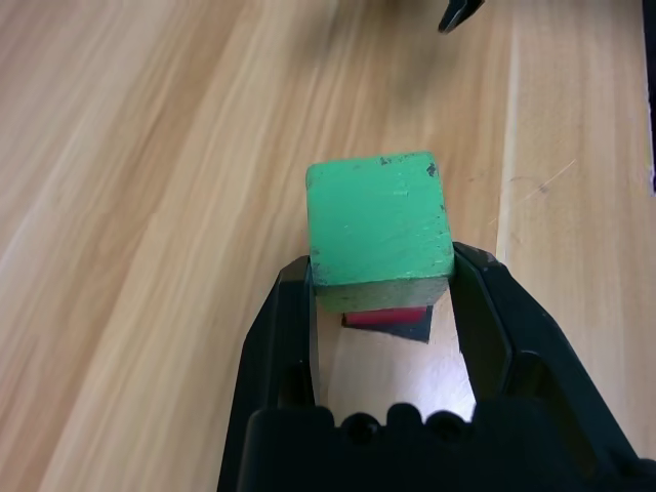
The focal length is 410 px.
(1) Estimate how far the spot at pixel (x=421, y=211) lies from the green block near (x=378, y=231) in the physical scene.
Solution: Roughly 14 millimetres.
(2) Estimate how far the spot at pixel (x=159, y=367) lies from the spot at pixel (x=258, y=301) in the physical scene.
Solution: Roughly 67 millimetres.
(3) Estimate how far the spot at pixel (x=563, y=404) lies from the spot at pixel (x=607, y=273) in the physical scene.
Solution: Roughly 201 millimetres.
(4) Estimate how far the spot at pixel (x=416, y=235) lies from the spot at pixel (x=613, y=465) in the physical scene.
Solution: Roughly 70 millimetres.
(5) I need to know which of the spot at pixel (x=416, y=235) and the spot at pixel (x=613, y=465) is farther from the camera.
Solution: The spot at pixel (x=416, y=235).
